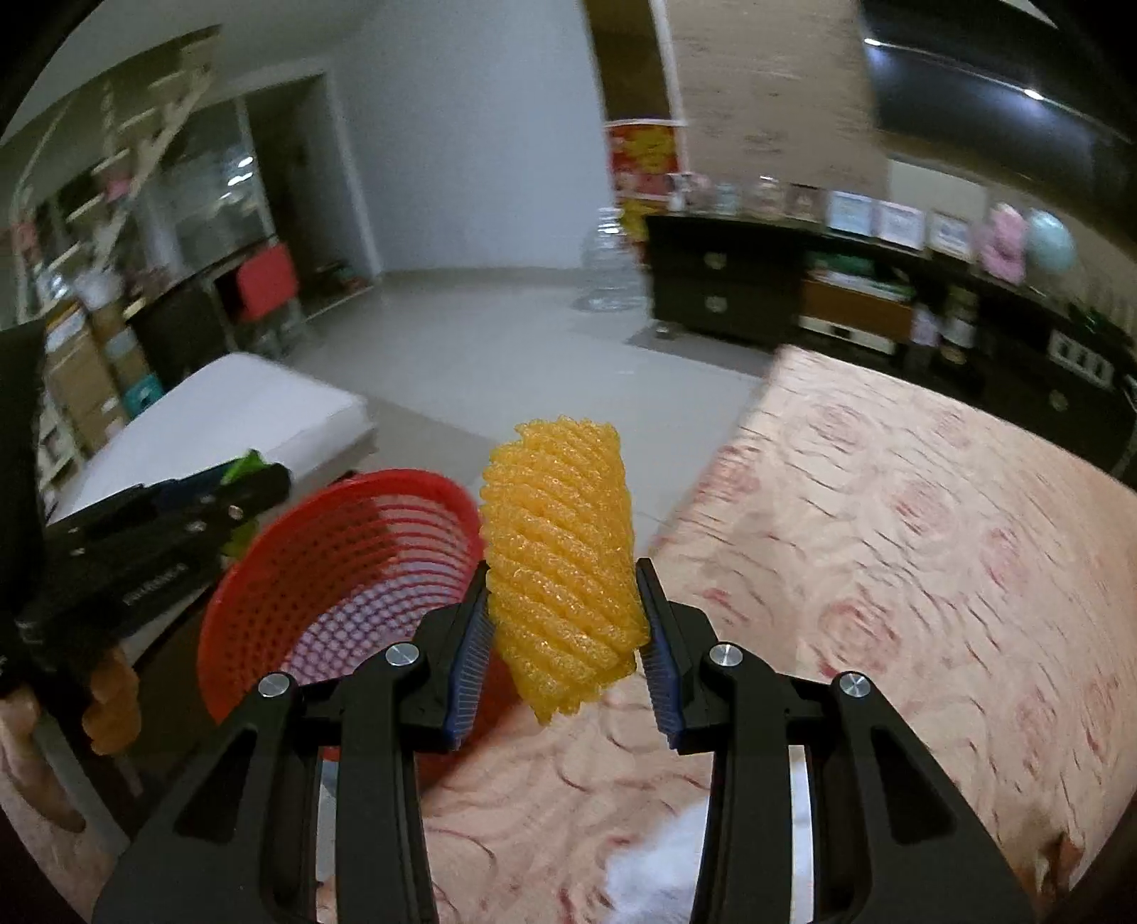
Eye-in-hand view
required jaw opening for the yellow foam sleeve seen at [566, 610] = 4cm
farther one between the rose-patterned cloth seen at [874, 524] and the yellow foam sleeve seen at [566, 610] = the rose-patterned cloth
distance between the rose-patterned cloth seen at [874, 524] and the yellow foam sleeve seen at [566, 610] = 28cm
